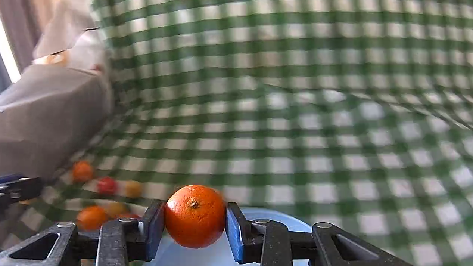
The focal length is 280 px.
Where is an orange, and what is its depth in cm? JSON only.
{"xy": [194, 211], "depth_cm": 12.4}
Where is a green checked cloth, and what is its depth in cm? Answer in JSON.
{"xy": [306, 66], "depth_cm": 54.2}
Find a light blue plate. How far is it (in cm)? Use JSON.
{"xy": [176, 265], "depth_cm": 27.6}
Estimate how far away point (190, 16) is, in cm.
58.1
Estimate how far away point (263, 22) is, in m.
0.541
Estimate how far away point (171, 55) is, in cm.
61.2
